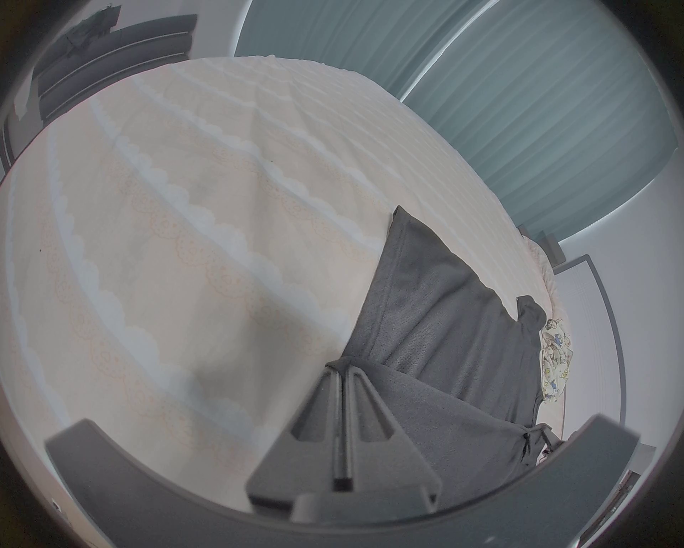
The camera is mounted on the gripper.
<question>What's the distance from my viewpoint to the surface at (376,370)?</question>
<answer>99mm</answer>
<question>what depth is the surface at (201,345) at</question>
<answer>77mm</answer>
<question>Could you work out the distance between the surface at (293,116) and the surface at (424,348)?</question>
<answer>302mm</answer>
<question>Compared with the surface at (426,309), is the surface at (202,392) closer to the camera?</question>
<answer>yes</answer>
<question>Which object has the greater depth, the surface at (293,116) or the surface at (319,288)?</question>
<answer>the surface at (293,116)</answer>
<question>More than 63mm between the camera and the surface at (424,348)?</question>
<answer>yes</answer>
